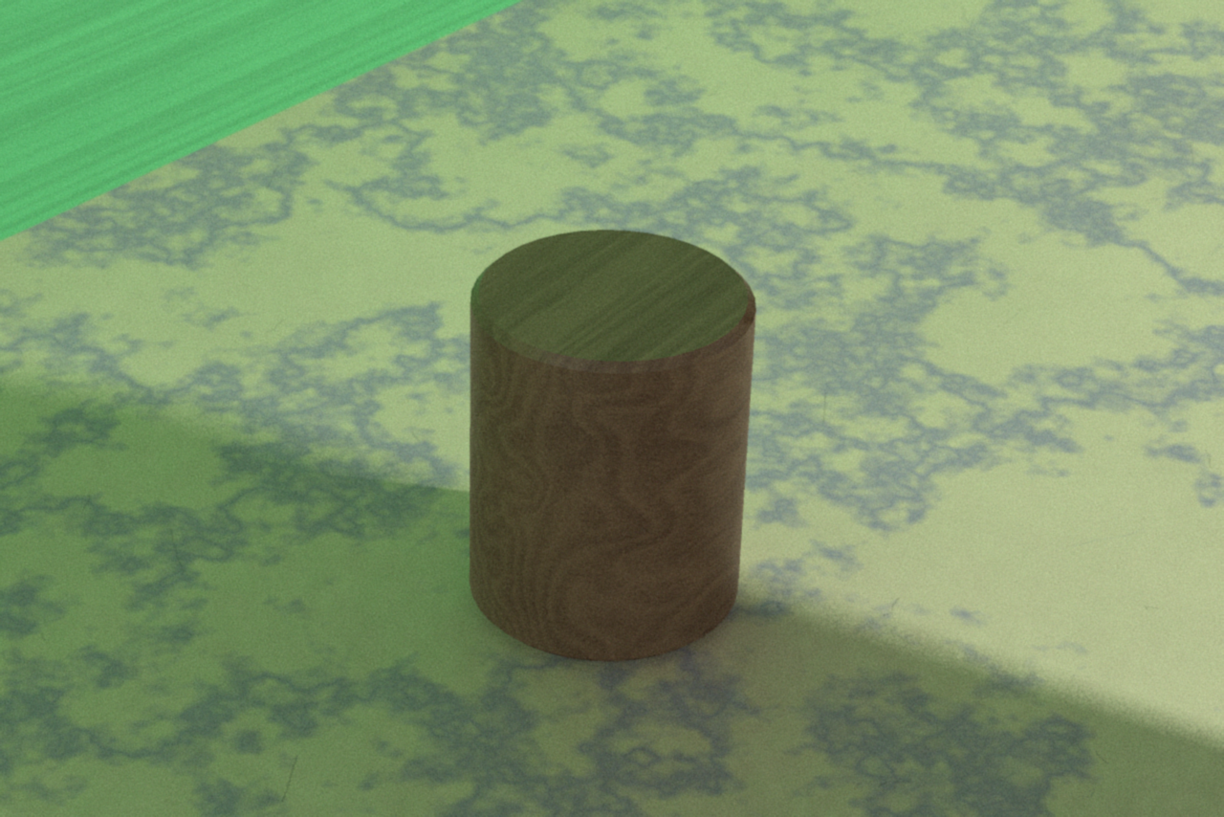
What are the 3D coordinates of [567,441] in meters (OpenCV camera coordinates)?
(-0.007, 0.005, 0.457)

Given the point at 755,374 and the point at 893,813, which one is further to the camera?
the point at 755,374

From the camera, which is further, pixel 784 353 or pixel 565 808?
pixel 784 353

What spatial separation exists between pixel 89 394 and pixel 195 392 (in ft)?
0.068

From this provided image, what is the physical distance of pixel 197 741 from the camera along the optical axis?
459mm

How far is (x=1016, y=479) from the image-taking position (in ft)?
1.751

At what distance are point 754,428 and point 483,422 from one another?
9.2cm

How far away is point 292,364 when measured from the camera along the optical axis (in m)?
0.562

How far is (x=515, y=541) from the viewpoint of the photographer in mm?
473

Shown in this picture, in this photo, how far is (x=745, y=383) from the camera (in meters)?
0.468

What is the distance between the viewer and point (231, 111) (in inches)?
25.48

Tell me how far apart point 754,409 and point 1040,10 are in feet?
0.716

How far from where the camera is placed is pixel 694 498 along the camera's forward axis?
0.467 meters

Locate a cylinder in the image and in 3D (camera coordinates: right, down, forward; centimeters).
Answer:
[608,442], at (-0.1, 0.6, 45.6)

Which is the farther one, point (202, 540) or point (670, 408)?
point (202, 540)

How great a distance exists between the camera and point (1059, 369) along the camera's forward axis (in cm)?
56.9

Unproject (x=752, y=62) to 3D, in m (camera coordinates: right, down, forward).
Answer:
(0.035, -0.086, 0.693)

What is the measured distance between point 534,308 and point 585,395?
20mm
